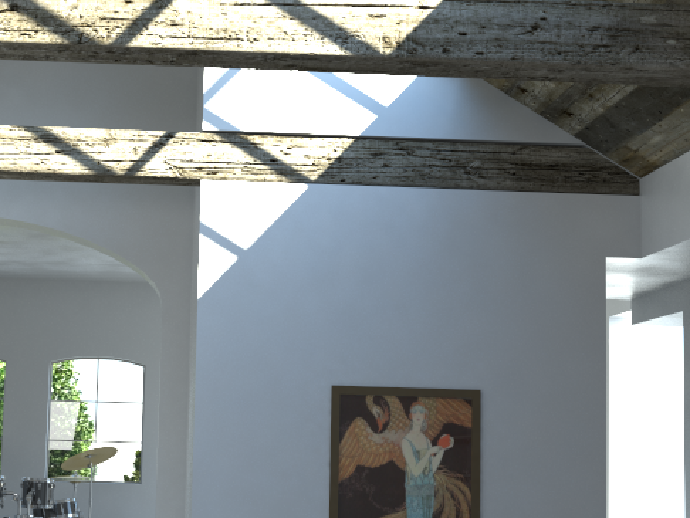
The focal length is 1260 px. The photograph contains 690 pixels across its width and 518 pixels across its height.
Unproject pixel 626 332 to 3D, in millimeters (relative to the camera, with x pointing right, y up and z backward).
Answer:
(2479, -664, -11498)

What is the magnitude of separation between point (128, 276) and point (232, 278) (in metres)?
6.08

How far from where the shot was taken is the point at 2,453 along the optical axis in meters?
12.1

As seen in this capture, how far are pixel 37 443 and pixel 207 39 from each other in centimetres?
859

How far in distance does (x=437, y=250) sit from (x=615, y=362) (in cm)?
550

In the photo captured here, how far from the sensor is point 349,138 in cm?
641

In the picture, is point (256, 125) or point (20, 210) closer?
point (256, 125)

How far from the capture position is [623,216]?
6539 millimetres

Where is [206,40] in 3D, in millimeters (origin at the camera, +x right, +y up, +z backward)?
(-475, 746, -4325)

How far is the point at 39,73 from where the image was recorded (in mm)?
7490

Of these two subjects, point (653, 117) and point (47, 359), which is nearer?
point (653, 117)

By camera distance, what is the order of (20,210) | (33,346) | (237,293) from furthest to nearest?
(33,346)
(20,210)
(237,293)

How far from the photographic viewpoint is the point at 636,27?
456 cm

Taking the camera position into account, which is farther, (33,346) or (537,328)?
(33,346)

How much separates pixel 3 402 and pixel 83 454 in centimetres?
222

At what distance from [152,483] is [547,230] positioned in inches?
270

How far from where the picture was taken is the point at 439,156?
6459 mm

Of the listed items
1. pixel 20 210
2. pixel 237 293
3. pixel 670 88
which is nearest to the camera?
pixel 670 88

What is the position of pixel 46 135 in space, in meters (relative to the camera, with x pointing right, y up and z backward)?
(-1.48, 0.62, -6.18)

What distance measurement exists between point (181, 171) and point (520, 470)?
7.32ft

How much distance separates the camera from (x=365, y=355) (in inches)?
245

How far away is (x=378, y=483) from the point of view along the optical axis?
614 cm

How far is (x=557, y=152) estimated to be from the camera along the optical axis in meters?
6.56
